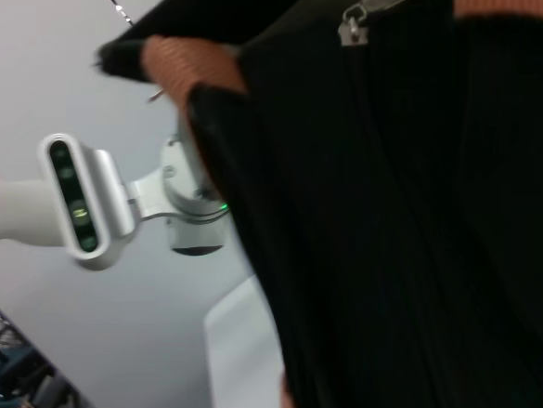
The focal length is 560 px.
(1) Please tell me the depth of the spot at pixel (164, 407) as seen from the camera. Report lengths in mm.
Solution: 880 mm.
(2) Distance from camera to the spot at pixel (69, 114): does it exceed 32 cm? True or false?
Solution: True.
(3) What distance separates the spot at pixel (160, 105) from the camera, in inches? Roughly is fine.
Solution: 32 in.
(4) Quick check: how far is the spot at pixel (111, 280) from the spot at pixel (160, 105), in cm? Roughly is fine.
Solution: 26 cm.
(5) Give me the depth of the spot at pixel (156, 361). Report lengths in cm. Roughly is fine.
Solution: 87 cm.
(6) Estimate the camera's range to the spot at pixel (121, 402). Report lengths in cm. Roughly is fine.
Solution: 87 cm.
